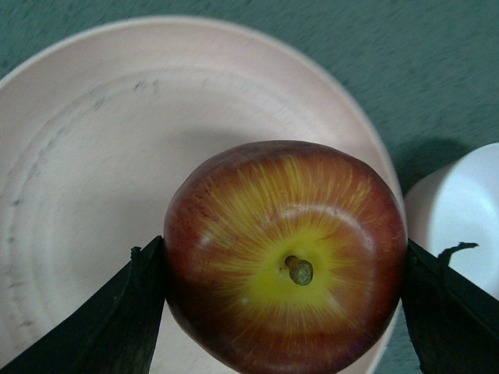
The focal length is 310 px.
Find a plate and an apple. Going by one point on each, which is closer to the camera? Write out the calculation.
Plate: pixel (115, 112), depth ≈ 16.3 cm
Apple: pixel (286, 237), depth ≈ 8.2 cm
Compare the depths: 8.2 < 16.3
Closer to the camera: apple
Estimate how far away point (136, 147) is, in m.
0.166
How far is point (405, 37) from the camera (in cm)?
22.8
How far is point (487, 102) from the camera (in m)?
0.238
